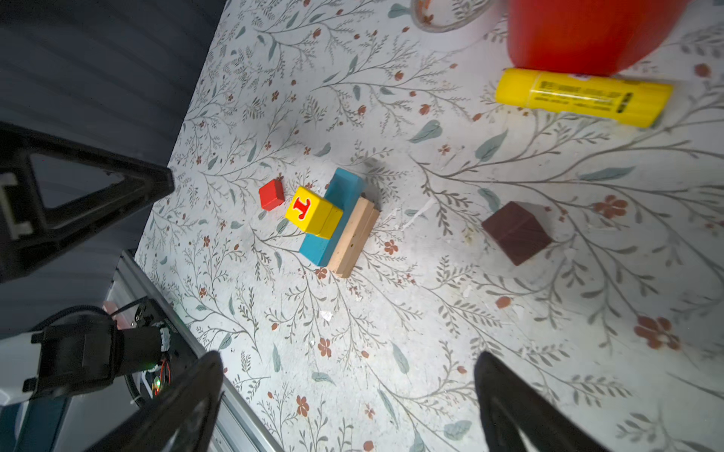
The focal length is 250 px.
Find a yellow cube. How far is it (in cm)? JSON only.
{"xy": [315, 215], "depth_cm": 20.9}
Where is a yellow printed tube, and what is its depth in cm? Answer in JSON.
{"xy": [627, 101], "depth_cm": 16.3}
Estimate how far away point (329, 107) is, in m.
0.335
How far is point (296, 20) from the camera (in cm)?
41.1
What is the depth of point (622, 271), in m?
0.166
